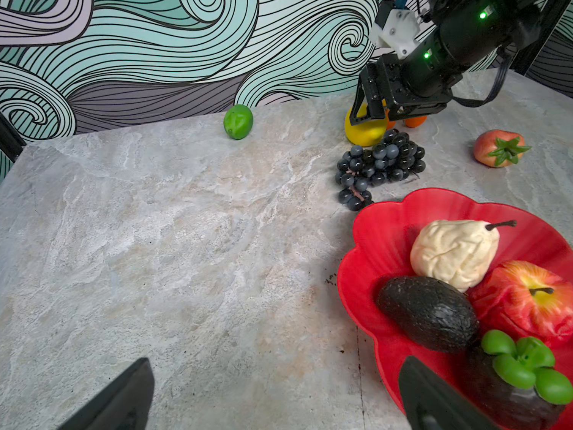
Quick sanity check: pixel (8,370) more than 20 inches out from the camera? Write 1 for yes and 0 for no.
0

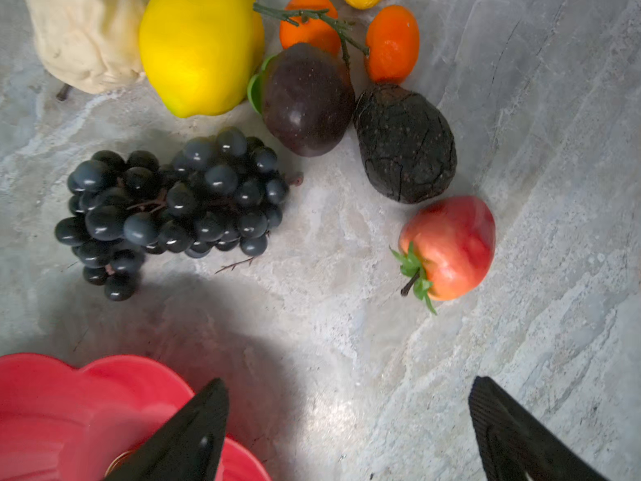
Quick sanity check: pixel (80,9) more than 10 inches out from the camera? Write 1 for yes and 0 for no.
0

